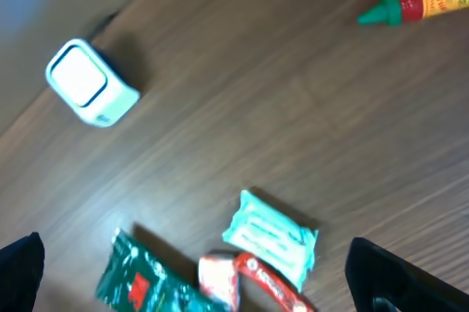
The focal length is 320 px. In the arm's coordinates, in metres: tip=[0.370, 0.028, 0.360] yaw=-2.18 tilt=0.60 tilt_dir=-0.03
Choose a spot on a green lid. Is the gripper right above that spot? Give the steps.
Green lid: pixel (386, 13)
Going straight down, the gripper lands at: (288, 177)
Gap right in the picture ≈ 0.122 m
Gap up in the picture ≈ 0.206 m
Picture right, in the arm's axes = (cos(yaw), sin(yaw)) = (cos(-2.18), sin(-2.18)) = (-0.572, -0.820)
Picture up, in the arm's axes = (-sin(yaw), cos(yaw)) = (0.820, -0.572)
Move = gap right × picture right + gap up × picture up = 0.122 × (-0.572, -0.820) + 0.206 × (0.820, -0.572) = (0.099, -0.218) m
Target = tip + move = (0.370, 0.028) + (0.099, -0.218) = (0.469, -0.190) m
Length of the move = √(0.099² + (-0.218)²) = 0.239 m
Lined up (within 0.02 m)? 0.239 ≥ 0.02, so no
